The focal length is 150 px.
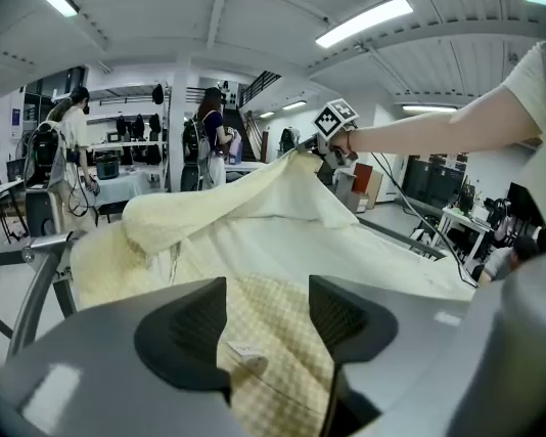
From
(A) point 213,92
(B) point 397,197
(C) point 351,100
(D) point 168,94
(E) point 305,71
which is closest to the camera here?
(A) point 213,92

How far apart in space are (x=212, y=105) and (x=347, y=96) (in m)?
3.539

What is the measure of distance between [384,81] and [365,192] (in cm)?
248.5

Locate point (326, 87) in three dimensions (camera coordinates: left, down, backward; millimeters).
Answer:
(-1267, -2974, -2719)

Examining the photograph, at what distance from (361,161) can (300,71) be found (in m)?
2.392

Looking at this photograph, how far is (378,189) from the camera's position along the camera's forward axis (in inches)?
131.56

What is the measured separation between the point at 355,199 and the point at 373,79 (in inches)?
103.13

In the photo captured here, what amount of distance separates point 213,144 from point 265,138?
12.002 feet

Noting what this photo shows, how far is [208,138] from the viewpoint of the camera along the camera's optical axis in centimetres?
141.3

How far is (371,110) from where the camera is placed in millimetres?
2560

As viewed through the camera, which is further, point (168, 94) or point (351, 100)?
point (351, 100)

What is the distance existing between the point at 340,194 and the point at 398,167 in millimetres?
2493

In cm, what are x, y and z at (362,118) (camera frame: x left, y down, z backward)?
(-206.9, -223.7, -280.5)

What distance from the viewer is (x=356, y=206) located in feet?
9.620

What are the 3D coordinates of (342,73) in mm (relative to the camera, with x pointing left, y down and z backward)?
(-1463, -2950, -2229)

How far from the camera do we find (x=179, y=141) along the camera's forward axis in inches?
84.43

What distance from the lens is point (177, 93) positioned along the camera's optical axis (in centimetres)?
178.5

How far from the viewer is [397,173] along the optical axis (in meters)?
3.886

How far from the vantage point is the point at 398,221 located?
2847 millimetres

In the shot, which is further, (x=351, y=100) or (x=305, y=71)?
(x=351, y=100)

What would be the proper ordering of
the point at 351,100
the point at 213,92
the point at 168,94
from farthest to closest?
the point at 351,100 → the point at 168,94 → the point at 213,92

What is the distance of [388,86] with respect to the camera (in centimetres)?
220.1
